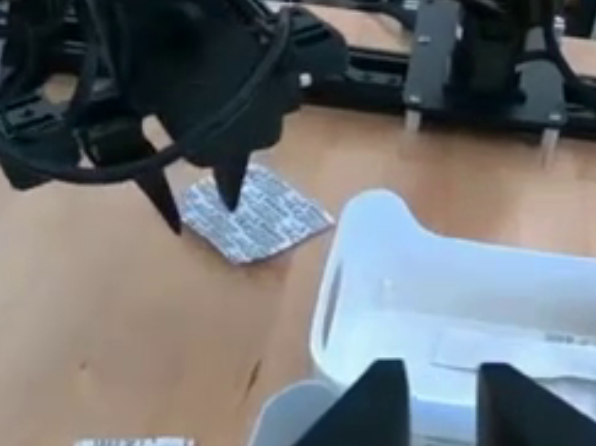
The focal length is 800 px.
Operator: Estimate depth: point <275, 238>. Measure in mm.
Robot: 507 mm
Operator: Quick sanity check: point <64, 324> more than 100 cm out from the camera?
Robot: No
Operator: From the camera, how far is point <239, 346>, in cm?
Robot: 43.5 cm
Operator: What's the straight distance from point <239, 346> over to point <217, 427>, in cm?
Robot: 5.5 cm
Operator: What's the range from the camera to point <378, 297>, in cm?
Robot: 44.7 cm
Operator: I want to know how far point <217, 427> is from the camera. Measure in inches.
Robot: 15.5 in
